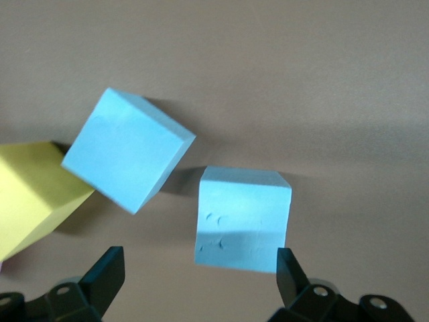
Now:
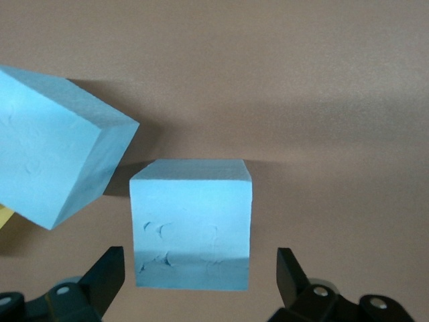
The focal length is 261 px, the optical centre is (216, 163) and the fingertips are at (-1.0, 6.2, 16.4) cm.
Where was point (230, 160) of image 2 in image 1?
[267, 171]
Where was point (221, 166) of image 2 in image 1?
[262, 175]
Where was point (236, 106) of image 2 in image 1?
[274, 128]
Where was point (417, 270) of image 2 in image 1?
[415, 275]
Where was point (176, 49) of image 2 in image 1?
[230, 81]
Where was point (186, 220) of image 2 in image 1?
[239, 214]
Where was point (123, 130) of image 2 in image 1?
[188, 142]
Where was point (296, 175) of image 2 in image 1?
[319, 187]
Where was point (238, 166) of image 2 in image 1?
[276, 176]
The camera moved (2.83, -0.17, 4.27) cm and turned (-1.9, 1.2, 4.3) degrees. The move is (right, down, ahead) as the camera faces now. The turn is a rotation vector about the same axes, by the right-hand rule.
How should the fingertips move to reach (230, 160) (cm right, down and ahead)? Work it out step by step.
In image 1: (267, 171)
Lens distortion: small
With the camera's turn undone = (267, 171) rotated by (1.9, -1.2, -4.3) degrees = (261, 159)
Shift in x = 261 − 230 = 31 px
Pixels from centre = 261 − 216 = 45 px
Depth = (focal length × move right − pixels from centre × move ahead) / shift = (261 × 2.83 − 45 × 4.27) / 31 = (738.63 − 192.15) / 31 = 546.48 / 31 = 17.6 cm
Right of the camera = (x − centre x) × depth / focal length = (230 − 216) × 17.6 / 261 = 0.9 cm
Down from the camera = (y − centre y) × depth / focal length = (160 − 163) × 17.6 / 261 = -0.2 cm
Offset = (right, down, depth) − fingertips = (0.9, -0.2, 17.6) − (-1.0, 6.2, 16.4) = (1.9, -6.4, 1.2) cm
Between the fingers? no
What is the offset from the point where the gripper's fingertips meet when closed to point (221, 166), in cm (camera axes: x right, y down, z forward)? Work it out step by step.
In image 1: (262, 175)
Lens distortion: small
With the camera's turn undone = (262, 175) rotated by (1.9, -1.2, -4.3) degrees = (257, 163)
Shift in x = 257 − 221 = 36 px
Pixels from centre = 257 − 216 = 41 px
Depth = (focal length × move right − pixels from centre × move ahead) / shift = (261 × 2.83 − 41 × 4.27) / 36 = (738.63 − 175.07) / 36 = 563.56 / 36 = 15.7 cm
Right of the camera = (x − centre x) × depth / focal length = (221 − 216) × 15.7 / 261 = 0.3 cm
Down from the camera = (y − centre y) × depth / focal length = (166 − 163) × 15.7 / 261 = 0.2 cm
Offset = (right, down, depth) − fingertips = (0.3, 0.2, 15.7) − (-1.0, 6.2, 16.4) = (1.3, -6.0, -0.7) cm
Between the fingers? no
